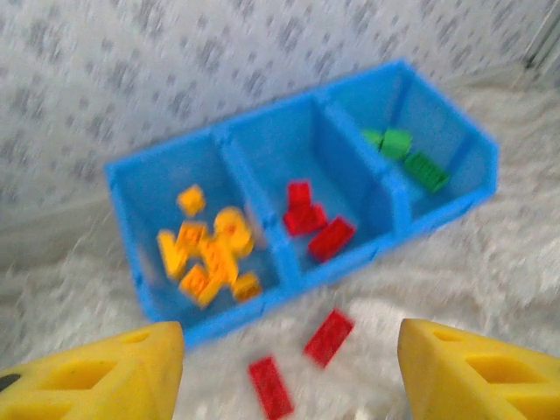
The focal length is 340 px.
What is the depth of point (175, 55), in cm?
44.0
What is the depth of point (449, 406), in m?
0.065
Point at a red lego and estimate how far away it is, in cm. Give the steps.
Pixel: (267, 381)
Edge pixels: (258, 394), (283, 383)
Size in pixels = √((283 − 258)² + (394 − 383)²) = 27 px
True size ≈ 2.9 cm
Distance = focal length × true size / size in pixels = 340 × 2.9 / 27 = 36.5 cm
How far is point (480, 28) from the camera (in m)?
0.605
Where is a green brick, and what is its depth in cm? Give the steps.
Pixel: (418, 165)
Edge pixels: (409, 157), (442, 187)
Size in pixels = √((442 − 409)² + (187 − 157)²) = 45 px
True size ≈ 7.0 cm
Distance = focal length × true size / size in pixels = 340 × 7.0 / 45 = 52.9 cm
